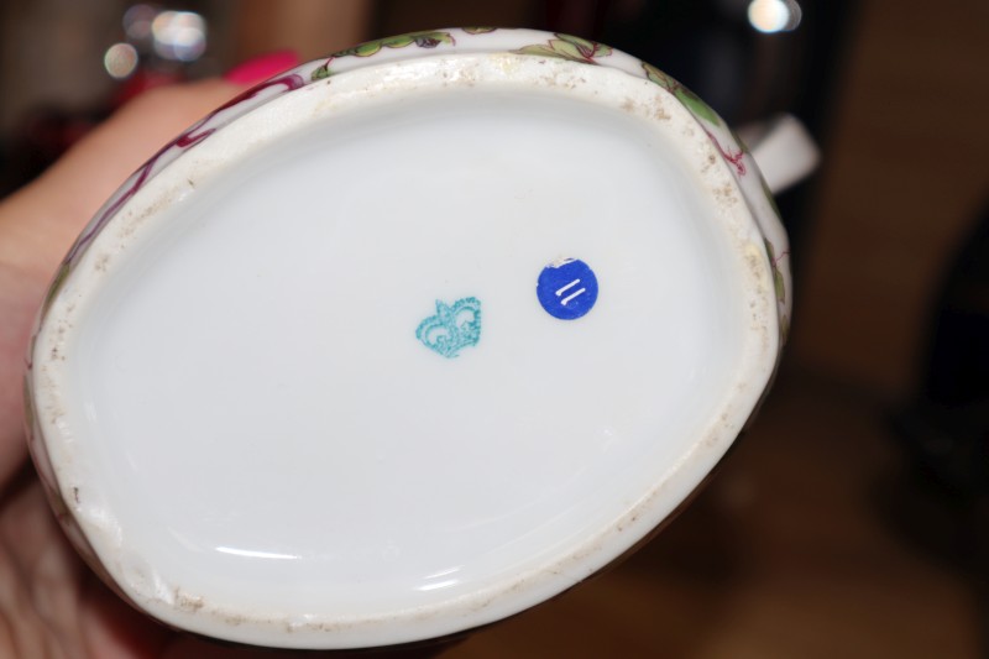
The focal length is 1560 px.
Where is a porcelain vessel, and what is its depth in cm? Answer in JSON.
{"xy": [409, 338], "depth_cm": 23.2}
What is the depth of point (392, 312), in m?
0.232
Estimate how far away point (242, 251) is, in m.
0.228
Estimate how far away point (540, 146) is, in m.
0.230
